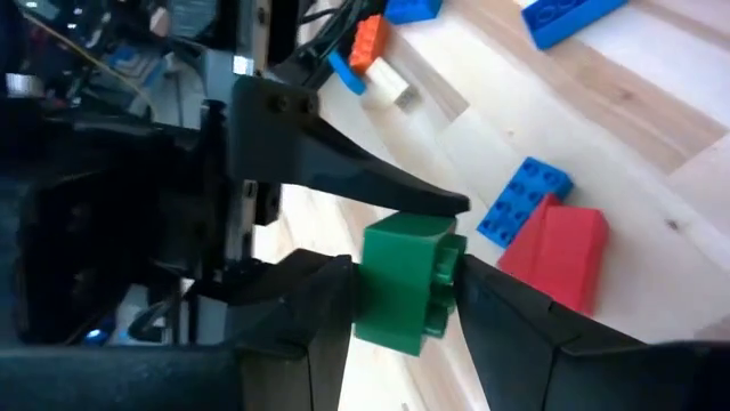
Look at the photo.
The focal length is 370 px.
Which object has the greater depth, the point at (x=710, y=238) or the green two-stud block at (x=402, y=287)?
point at (x=710, y=238)
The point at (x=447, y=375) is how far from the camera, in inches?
10.4
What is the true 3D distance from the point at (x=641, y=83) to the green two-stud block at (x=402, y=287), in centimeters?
24.7
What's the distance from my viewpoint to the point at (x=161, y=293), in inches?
5.5
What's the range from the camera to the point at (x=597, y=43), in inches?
10.7
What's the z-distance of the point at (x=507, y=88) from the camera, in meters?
0.312
